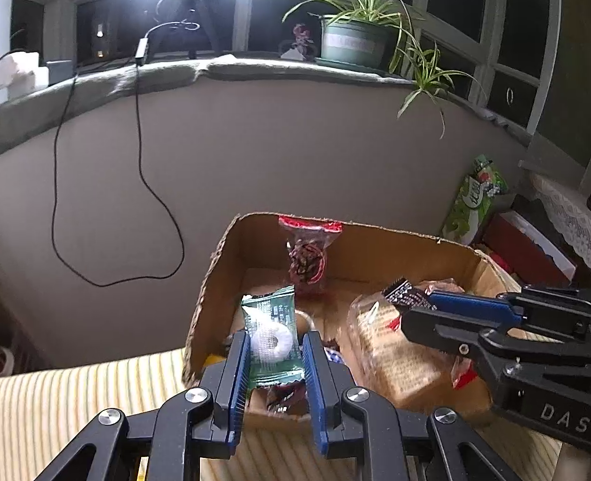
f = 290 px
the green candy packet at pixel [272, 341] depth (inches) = 4.5
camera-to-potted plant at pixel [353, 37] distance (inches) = 17.4
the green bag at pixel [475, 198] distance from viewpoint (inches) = 27.5
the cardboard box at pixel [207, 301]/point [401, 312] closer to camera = point [401, 312]
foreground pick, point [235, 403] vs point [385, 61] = point [235, 403]
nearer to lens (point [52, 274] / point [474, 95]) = point [52, 274]
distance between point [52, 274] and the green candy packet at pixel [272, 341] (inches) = 20.2
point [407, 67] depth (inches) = 16.9
